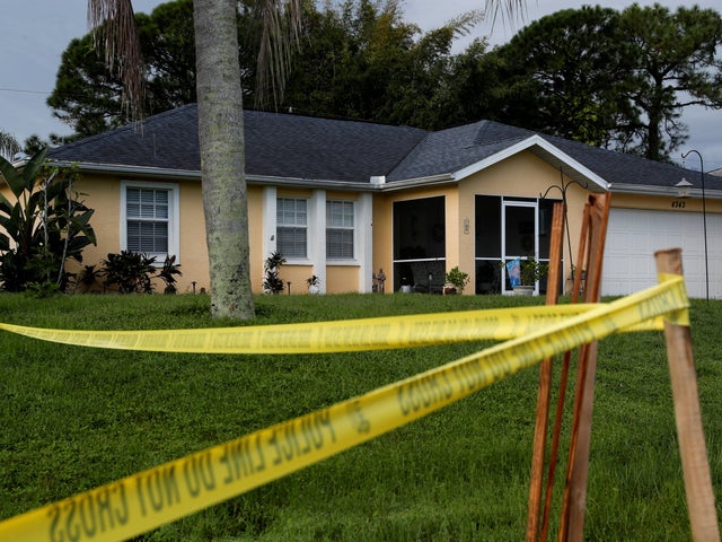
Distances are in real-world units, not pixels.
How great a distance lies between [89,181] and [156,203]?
1.51 metres

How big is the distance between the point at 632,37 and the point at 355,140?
74.0 feet

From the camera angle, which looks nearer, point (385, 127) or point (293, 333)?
point (293, 333)

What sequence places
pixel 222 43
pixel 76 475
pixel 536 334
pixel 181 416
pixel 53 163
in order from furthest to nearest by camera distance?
pixel 53 163, pixel 222 43, pixel 181 416, pixel 76 475, pixel 536 334

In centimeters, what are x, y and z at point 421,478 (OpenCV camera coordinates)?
(37, 127, 503)

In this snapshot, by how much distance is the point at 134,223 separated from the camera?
1693 cm

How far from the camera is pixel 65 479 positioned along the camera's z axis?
5085 millimetres

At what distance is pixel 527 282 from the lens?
18635mm

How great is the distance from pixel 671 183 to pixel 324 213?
31.0 feet

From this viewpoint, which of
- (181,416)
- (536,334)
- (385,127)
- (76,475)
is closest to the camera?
(536,334)

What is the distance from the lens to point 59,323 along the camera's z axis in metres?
8.83

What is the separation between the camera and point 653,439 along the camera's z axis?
19.8 ft

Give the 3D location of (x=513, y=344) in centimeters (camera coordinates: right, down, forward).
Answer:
(35, 17, 186)

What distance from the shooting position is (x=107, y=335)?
4002 mm

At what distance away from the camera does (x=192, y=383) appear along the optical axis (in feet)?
22.8

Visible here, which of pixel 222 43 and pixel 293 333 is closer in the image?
pixel 293 333

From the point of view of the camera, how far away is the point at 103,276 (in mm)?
15866

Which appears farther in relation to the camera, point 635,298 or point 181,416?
point 181,416

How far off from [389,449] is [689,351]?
3833 mm

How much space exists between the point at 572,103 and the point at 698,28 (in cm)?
678

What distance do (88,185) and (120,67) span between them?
21.0 feet

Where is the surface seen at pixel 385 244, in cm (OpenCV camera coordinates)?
(60, -65, 2022)

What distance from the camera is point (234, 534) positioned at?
424 centimetres
